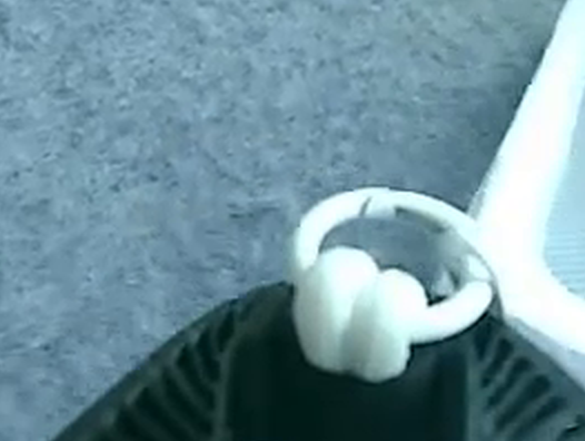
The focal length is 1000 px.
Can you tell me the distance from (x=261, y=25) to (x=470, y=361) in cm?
19.5

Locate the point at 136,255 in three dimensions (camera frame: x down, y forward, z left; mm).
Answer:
(8, 251, 37)

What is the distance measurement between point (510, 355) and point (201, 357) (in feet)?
0.111

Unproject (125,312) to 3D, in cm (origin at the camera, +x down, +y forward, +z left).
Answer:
(2.1, 24.3, 3.8)

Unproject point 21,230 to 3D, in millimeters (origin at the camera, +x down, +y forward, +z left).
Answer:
(2, 253, 64)

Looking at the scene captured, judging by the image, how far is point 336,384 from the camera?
114 millimetres

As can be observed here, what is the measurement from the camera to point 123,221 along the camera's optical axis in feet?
0.837

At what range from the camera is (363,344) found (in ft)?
0.363

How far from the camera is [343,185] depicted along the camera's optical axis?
0.864 ft

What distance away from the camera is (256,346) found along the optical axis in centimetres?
11.7

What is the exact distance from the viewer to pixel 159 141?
10.53 inches

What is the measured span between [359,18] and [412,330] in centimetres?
19.6

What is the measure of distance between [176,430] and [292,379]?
1.9 cm

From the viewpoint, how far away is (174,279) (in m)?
0.248

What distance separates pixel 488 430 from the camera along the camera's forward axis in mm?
100

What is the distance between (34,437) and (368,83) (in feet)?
0.409

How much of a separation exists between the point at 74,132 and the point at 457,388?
0.586 feet

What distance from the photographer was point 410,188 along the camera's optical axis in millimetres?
264
